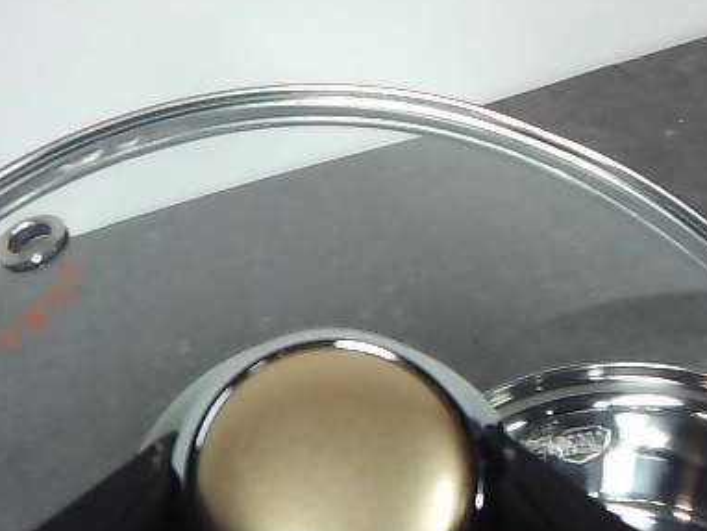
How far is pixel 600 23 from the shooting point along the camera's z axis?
2.734 ft

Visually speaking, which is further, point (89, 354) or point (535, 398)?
point (89, 354)

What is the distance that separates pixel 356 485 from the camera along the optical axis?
10.5 cm

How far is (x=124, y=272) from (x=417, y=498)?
0.70 metres

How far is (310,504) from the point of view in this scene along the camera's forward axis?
10.4 cm

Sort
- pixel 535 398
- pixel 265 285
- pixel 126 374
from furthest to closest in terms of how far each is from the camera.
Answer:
1. pixel 265 285
2. pixel 126 374
3. pixel 535 398

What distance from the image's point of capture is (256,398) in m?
0.11

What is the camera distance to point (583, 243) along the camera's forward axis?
2.274 ft

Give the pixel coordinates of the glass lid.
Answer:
(282, 211)

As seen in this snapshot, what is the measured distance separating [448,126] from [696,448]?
25.3 centimetres

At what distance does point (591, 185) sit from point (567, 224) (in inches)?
21.41

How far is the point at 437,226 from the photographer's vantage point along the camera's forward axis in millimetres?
740

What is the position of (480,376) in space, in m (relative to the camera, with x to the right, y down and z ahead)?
(0.087, 0.076, 0.576)

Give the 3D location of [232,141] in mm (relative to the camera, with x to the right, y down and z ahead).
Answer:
(-117, -120, 813)

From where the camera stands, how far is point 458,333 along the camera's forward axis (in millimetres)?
615

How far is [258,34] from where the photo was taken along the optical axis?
746 mm

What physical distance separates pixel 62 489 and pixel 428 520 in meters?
0.51

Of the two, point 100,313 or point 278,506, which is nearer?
point 278,506
